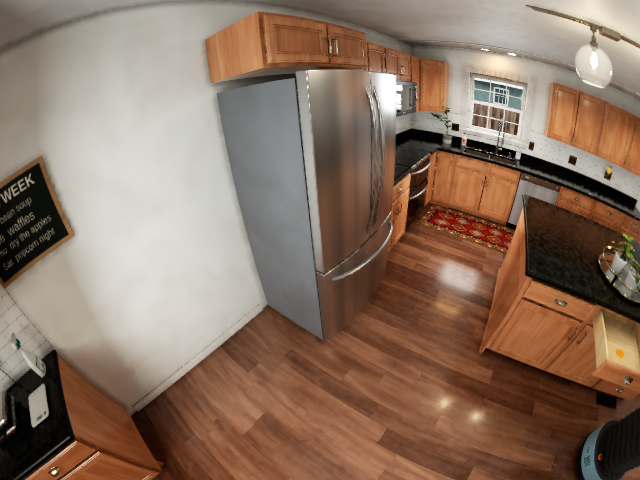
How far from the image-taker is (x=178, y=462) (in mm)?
1059

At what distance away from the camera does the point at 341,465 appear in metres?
1.11

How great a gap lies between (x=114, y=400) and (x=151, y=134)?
1.81m

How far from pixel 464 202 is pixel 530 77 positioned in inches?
85.17

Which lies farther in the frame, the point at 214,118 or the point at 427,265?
the point at 427,265

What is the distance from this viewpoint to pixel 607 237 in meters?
1.20

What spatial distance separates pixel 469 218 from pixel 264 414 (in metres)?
3.46

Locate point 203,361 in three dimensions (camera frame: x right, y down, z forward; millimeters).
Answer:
(-955, 996, 1779)

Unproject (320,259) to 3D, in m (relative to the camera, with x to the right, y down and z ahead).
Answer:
(0.003, 0.107, 1.396)

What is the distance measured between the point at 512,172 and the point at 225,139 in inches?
129.31

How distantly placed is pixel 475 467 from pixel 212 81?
9.327ft

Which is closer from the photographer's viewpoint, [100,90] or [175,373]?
[100,90]

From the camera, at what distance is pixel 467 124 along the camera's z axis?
317.7 centimetres

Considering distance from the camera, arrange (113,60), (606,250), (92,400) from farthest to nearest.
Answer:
1. (606,250)
2. (92,400)
3. (113,60)

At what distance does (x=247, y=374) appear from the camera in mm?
1695

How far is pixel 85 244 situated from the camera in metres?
0.92

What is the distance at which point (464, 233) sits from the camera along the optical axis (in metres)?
2.96

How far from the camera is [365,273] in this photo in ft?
6.08

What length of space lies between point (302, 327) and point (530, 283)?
173.2 cm

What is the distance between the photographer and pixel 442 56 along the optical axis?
109.92 inches

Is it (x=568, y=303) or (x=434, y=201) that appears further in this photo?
(x=434, y=201)

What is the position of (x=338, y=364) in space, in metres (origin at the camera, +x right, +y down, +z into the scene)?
(0.138, 0.926, 1.741)

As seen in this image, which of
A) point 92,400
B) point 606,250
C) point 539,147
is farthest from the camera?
point 539,147
